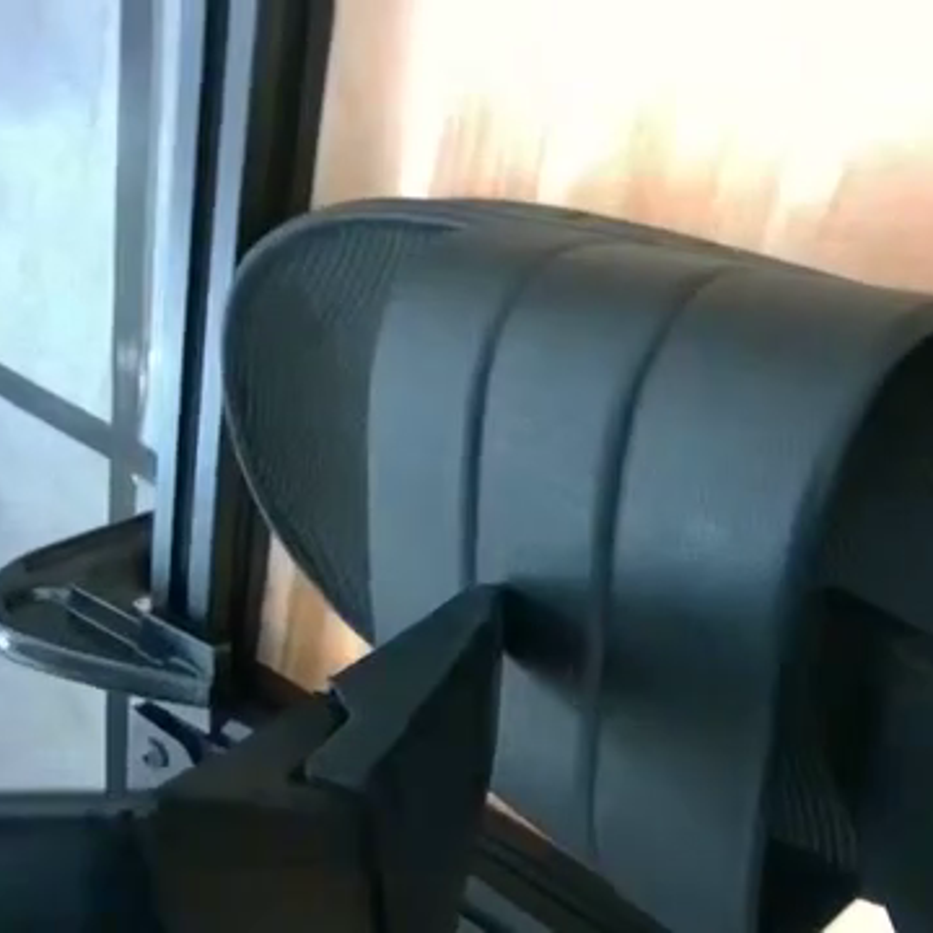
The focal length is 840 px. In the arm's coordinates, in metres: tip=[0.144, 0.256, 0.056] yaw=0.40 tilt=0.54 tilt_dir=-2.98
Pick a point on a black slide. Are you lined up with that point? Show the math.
Black slide: pixel (783, 519)
Where the gripper would land: (657, 621)
Error right in the picture ~ 0.019 m
Error up in the picture ~ 0.019 m
Picture right, in the arm's axes = (cos(yaw), sin(yaw)) = (cos(0.40), sin(0.40)) = (0.921, 0.389)
Picture up, in the arm's axes = (-sin(yaw), cos(yaw)) = (-0.389, 0.921)
Move = error right * picture right + error up * picture up = 0.019 * (0.921, 0.389) + 0.019 * (-0.389, 0.921) = (0.010, 0.025) m
Goal = tip + move = (0.144, 0.256) + (0.010, 0.025) = (0.154, 0.281) m
Distance to move = sqrt(0.010**2 + 0.025**2) = 0.027 m
Lined up (within 0.02 m)? 0.027 >= 0.02, so no
